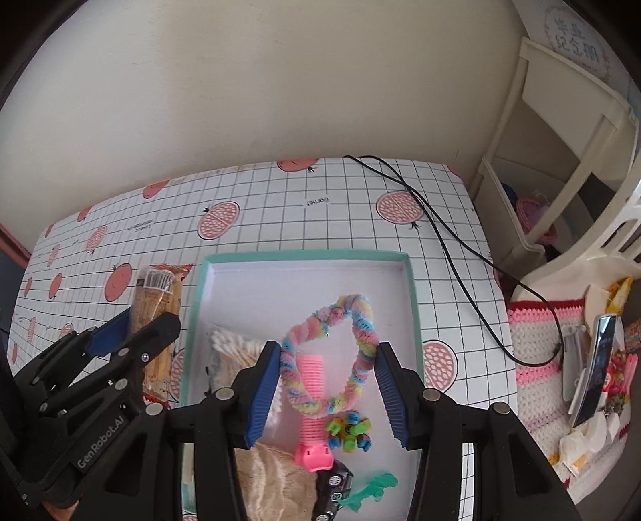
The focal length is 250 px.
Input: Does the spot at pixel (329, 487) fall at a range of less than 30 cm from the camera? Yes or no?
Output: yes
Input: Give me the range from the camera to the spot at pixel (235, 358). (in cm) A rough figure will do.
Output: It's about 19 cm away.
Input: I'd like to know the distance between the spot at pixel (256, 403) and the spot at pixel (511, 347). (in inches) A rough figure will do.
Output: About 12 in, straight-line.
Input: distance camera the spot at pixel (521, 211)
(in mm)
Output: Somewhere near 328 mm.
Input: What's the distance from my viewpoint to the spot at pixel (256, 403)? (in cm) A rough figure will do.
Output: Roughly 7 cm.
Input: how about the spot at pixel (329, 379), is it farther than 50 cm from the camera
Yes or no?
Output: no
